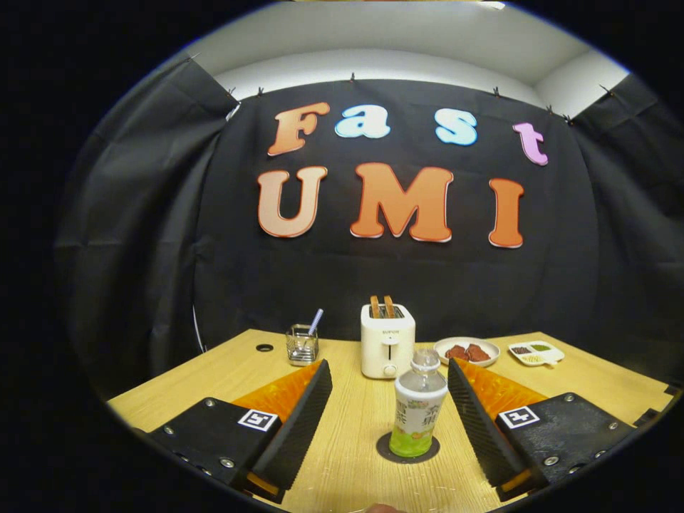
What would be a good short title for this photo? Gripper Reaching for a Bottle
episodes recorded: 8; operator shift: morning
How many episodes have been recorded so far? So far, 8 episodes have been recorded.
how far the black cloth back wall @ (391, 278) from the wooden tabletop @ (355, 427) Just about 58.8 centimetres.
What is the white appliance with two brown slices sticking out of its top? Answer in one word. Toaster
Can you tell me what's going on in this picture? A gripper with two black jaws is positioned around a clear-topped bottle on a wooden table, with a toaster, dishes and a black cloth backdrop with colourful letters behind it.
